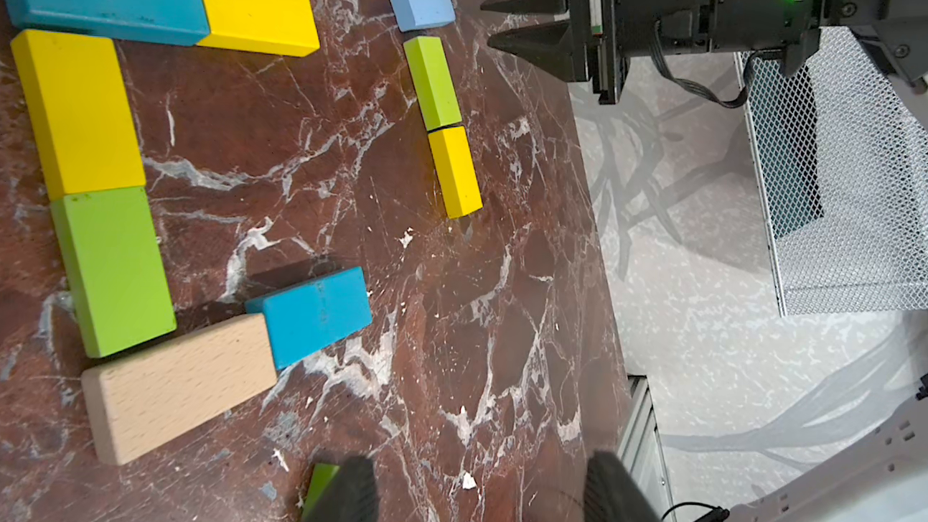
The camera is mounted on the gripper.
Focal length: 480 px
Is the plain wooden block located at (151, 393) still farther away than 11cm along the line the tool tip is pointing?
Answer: No.
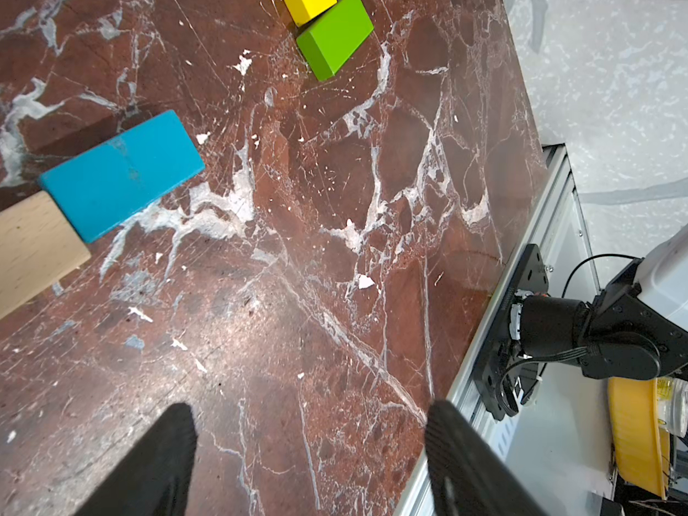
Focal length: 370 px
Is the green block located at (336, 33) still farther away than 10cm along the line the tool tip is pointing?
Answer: Yes.
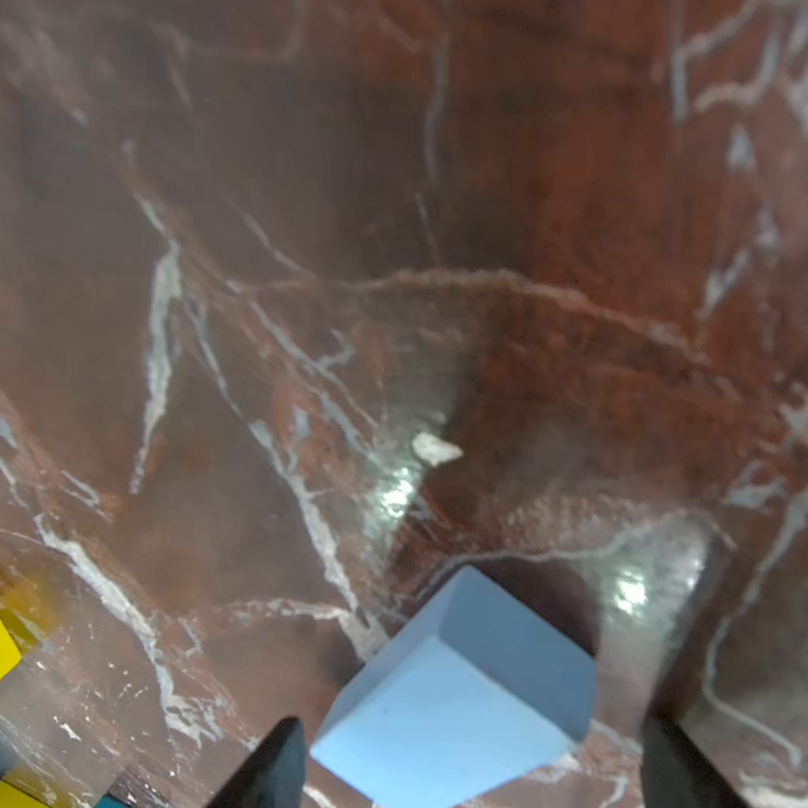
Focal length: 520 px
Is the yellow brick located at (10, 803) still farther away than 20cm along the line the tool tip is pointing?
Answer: No.
